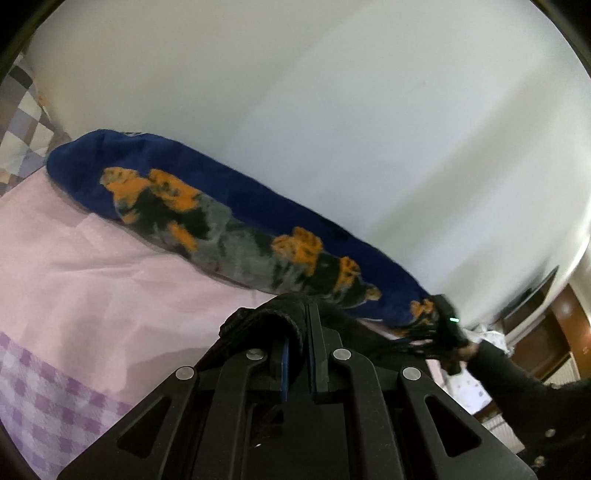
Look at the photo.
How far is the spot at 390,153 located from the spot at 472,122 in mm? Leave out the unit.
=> 239
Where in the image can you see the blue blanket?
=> 259,207
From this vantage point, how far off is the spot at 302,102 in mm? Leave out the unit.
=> 302
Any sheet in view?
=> yes
